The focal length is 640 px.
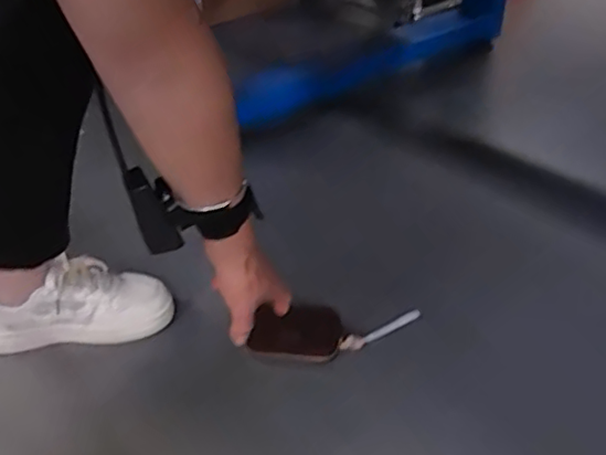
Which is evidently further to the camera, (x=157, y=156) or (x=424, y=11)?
(x=424, y=11)

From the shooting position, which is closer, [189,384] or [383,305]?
[189,384]

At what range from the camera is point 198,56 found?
1.190 ft

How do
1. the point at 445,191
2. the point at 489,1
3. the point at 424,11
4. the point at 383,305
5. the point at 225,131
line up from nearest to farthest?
the point at 225,131
the point at 383,305
the point at 445,191
the point at 489,1
the point at 424,11

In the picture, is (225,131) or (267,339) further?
(267,339)

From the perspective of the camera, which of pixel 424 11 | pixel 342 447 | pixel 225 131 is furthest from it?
pixel 424 11

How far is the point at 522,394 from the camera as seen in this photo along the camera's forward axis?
2.462 feet

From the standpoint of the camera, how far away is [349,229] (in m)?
1.054

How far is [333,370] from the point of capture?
0.759 m

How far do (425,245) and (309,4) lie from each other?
1100mm

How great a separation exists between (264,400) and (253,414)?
23 mm

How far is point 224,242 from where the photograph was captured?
0.541 meters

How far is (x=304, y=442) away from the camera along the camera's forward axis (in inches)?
27.68

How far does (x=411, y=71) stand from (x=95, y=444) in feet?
3.859

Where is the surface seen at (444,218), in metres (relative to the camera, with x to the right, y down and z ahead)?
(0.232, -0.015, 1.042)

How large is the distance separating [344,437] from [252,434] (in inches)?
4.06

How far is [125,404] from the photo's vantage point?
0.726 metres

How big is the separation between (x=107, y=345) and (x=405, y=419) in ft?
1.251

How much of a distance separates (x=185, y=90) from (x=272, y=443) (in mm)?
453

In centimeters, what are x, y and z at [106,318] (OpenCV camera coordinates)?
(-24.6, 11.4, 79.6)

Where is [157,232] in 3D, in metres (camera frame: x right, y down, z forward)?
(-0.121, 0.004, 0.527)

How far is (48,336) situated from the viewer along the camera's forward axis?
80.1cm

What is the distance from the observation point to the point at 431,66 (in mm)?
1572
